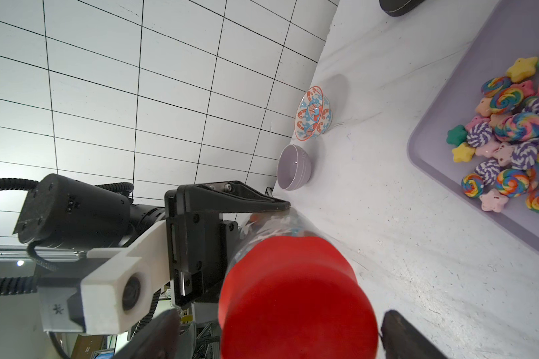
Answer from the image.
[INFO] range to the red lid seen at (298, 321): 8.0 cm
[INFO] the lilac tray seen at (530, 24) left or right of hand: Right
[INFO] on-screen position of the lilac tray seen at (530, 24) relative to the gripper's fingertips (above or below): Above
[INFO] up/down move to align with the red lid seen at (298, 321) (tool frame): Up 1.4 cm
